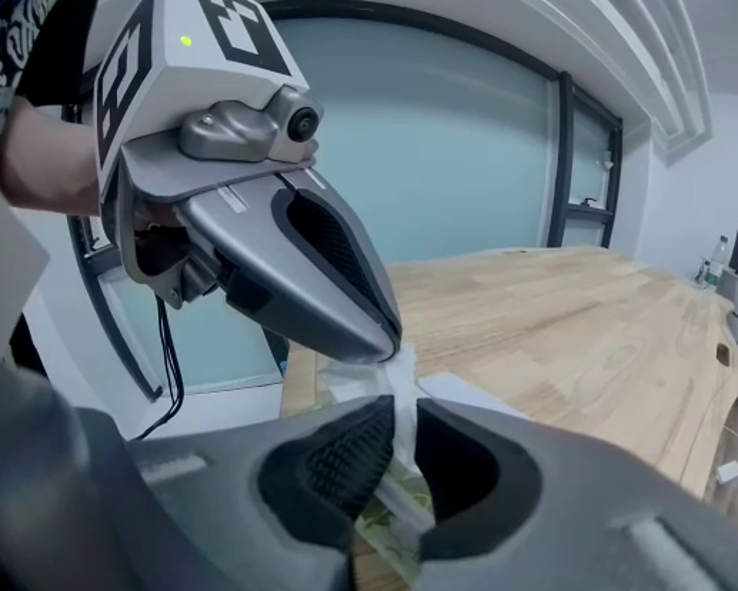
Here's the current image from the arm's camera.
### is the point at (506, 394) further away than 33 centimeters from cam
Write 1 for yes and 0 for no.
0

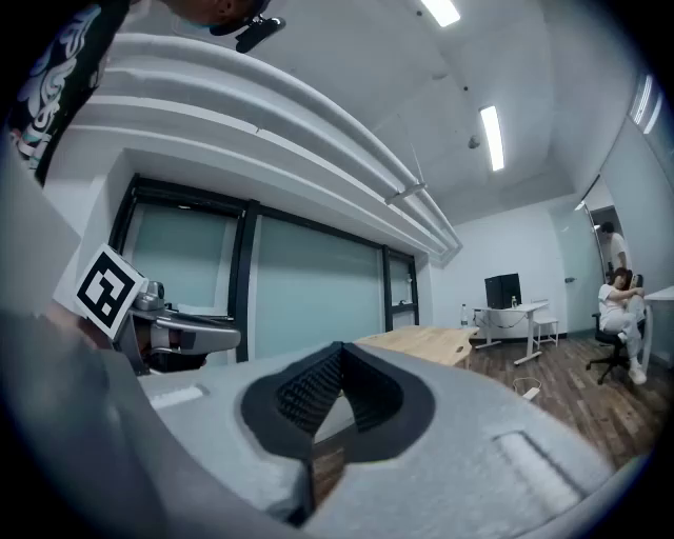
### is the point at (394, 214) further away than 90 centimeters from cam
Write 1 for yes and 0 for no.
1

